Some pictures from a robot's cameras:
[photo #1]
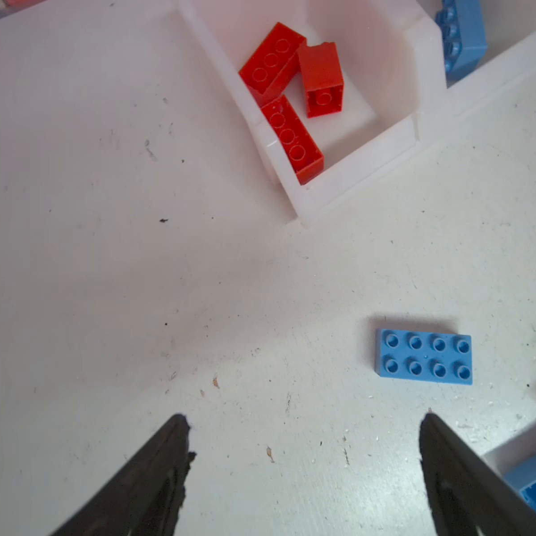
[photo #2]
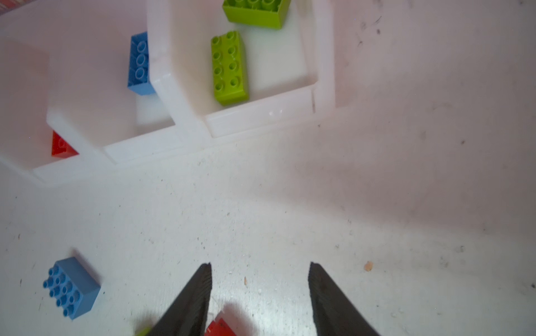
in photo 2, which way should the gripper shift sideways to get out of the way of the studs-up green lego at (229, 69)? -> Right
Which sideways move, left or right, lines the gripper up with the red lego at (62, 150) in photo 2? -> Left
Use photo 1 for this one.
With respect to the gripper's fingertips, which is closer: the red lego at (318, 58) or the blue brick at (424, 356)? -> The blue brick
